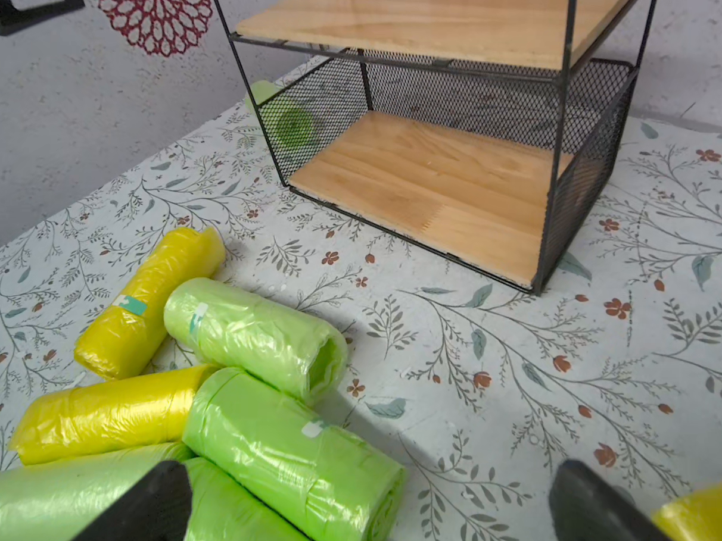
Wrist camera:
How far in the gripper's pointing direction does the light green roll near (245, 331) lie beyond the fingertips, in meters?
0.164 meters
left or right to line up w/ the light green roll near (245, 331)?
Left
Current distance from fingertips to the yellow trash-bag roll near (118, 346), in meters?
0.287 meters
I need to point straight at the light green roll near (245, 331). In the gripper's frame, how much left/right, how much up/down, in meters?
Left 0.088 meters, down 0.079 meters
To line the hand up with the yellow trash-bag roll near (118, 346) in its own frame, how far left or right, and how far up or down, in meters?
Left 0.195 meters, down 0.106 meters
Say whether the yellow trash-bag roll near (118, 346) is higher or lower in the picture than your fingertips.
Higher
